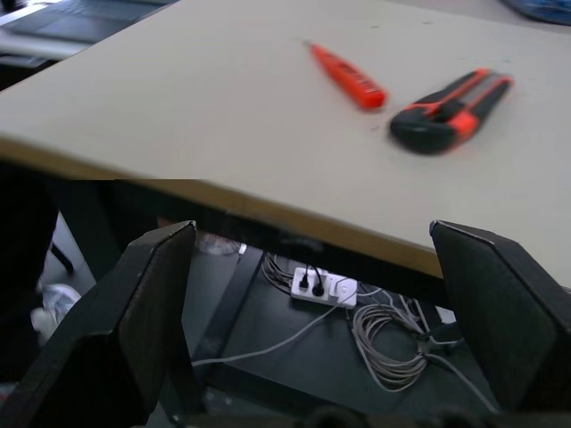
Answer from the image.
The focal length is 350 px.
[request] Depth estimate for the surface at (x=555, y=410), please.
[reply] The surface at (x=555, y=410) sits about 62 mm away.
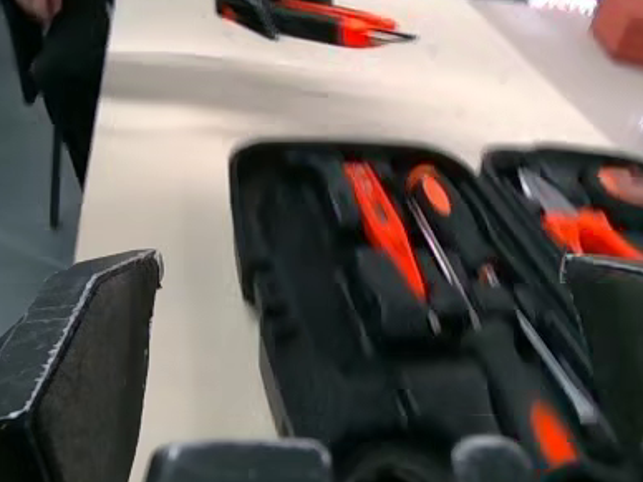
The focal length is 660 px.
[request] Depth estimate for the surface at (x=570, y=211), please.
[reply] The surface at (x=570, y=211) sits about 363 mm away.
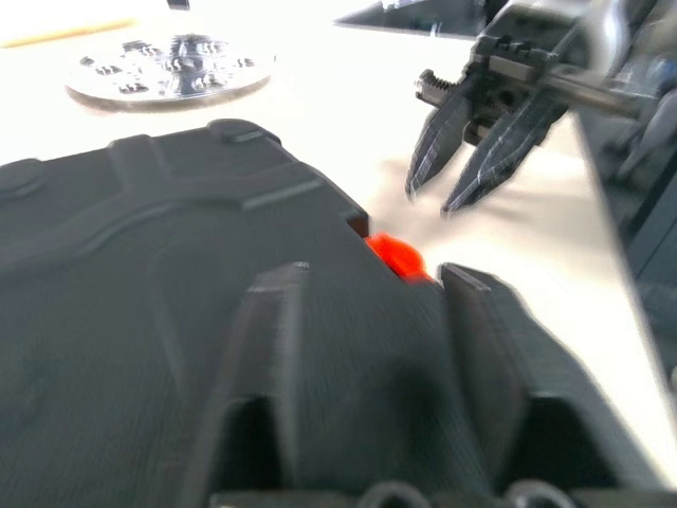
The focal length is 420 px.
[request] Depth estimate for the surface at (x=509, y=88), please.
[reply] The surface at (x=509, y=88) sits about 180 mm away.
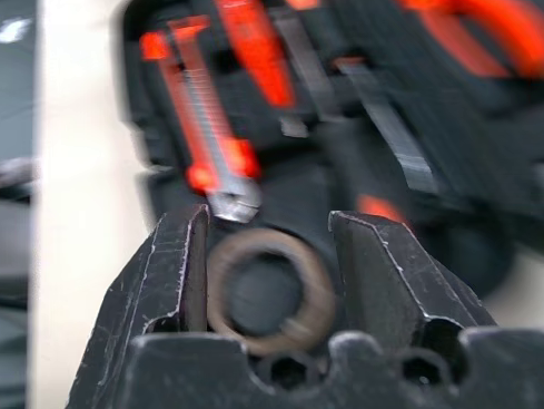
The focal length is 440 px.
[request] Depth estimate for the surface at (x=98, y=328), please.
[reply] The surface at (x=98, y=328) sits about 62 mm away.
